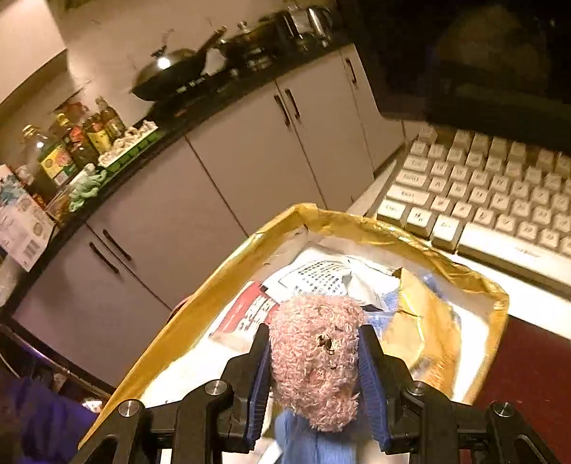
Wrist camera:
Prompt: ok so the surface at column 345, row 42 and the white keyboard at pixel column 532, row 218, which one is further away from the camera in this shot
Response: the surface at column 345, row 42

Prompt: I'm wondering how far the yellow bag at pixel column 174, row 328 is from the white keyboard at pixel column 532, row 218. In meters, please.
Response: 0.281 metres

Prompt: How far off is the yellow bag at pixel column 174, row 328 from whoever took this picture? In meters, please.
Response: 0.199 metres

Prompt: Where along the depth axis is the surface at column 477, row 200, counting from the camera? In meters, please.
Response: 0.194 metres

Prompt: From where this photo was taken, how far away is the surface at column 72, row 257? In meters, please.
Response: 0.669 metres

